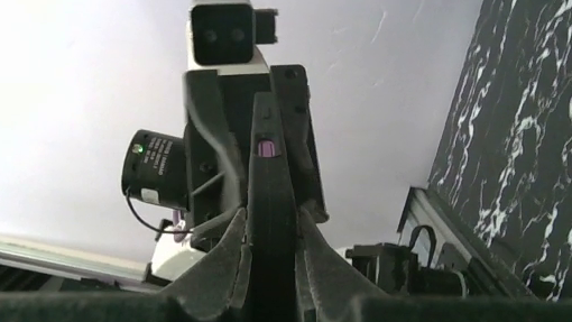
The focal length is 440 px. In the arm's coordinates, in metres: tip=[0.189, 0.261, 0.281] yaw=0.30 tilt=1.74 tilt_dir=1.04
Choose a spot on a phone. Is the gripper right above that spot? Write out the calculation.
Phone: pixel (271, 224)
Where the gripper would land: right of the image
Offset right in the image ≈ 0.003 m
Offset up in the image ≈ -0.037 m
Image right, in the arm's axes = (cos(yaw), sin(yaw)) = (cos(0.30), sin(0.30)) = (0.955, 0.296)
Image up, in the arm's axes = (-sin(yaw), cos(yaw)) = (-0.296, 0.955)
Move = offset right × image right + offset up × image up = 0.003 × (0.955, 0.296) + (-0.037) × (-0.296, 0.955) = (0.014, -0.034) m
New position = tip + move = (0.189, 0.261) + (0.014, -0.034) = (0.203, 0.227) m
Distance to move = √(0.014² + (-0.034)²) = 0.037 m
Lined up (within 0.02 m)? 0.037 ≥ 0.02, so no
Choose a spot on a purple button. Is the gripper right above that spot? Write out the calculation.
Purple button: pixel (267, 147)
Where the gripper would land: right of the image
Offset right in the image ≈ 0.022 m (measured in the arm's xy plane; from this camera angle, the point appears left of the landing spot)
Offset up in the image ≈ -0.009 m
Image right, in the arm's axes = (cos(yaw), sin(yaw)) = (cos(0.30), sin(0.30)) = (0.955, 0.296)
Image up, in the arm's axes = (-sin(yaw), cos(yaw)) = (-0.296, 0.955)
Move = offset right × image right + offset up × image up = 0.022 × (0.955, 0.296) + (-0.009) × (-0.296, 0.955) = (0.024, -0.002) m
New position = tip + move = (0.189, 0.261) + (0.024, -0.002) = (0.213, 0.259) m
Distance to move = √(0.024² + (-0.002)²) = 0.024 m
Lined up (within 0.02 m)? 0.024 ≥ 0.02, so no
